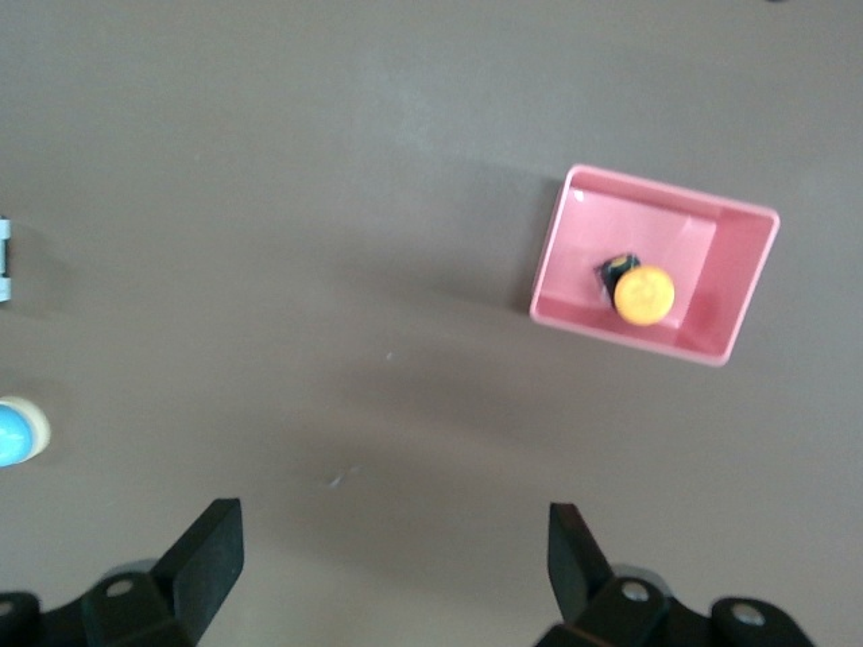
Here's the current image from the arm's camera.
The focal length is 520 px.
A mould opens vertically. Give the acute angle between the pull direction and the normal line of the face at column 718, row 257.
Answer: 85 degrees.
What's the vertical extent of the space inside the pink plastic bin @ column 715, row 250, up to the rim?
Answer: 6.9 centimeters.
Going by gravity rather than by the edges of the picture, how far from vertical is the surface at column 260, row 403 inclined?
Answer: 90 degrees.
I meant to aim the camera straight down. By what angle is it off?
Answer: 14 degrees.
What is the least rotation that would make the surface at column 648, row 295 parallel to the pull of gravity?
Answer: 89 degrees.
